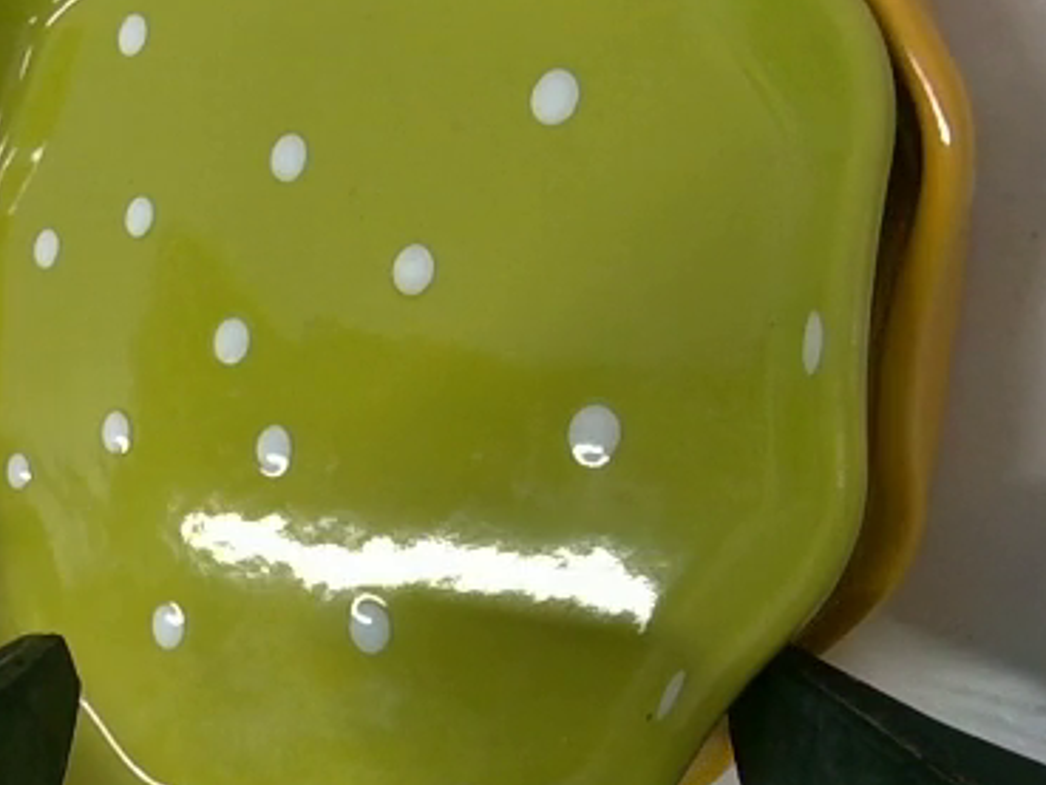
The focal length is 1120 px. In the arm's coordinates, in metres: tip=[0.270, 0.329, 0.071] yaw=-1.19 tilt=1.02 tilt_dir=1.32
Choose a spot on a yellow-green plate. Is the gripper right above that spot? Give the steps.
Yellow-green plate: pixel (378, 341)
Where the gripper would land: (488, 630)
Gap right in the image ≈ -0.029 m
Gap up in the image ≈ 0.036 m
Image right, in the arm's axes = (cos(yaw), sin(yaw)) = (cos(-1.19), sin(-1.19)) = (0.372, -0.928)
Image up, in the arm's axes = (-sin(yaw), cos(yaw)) = (0.928, 0.372)
Move = gap right × image right + gap up × image up = -0.029 × (0.372, -0.928) + 0.036 × (0.928, 0.372) = (0.023, 0.040) m
Goal = tip + move = (0.270, 0.329) + (0.023, 0.040) = (0.293, 0.369) m
Length of the move = √(0.023² + 0.040²) = 0.046 m
Lined up (within 0.02 m)? 0.046 ≥ 0.02, so no
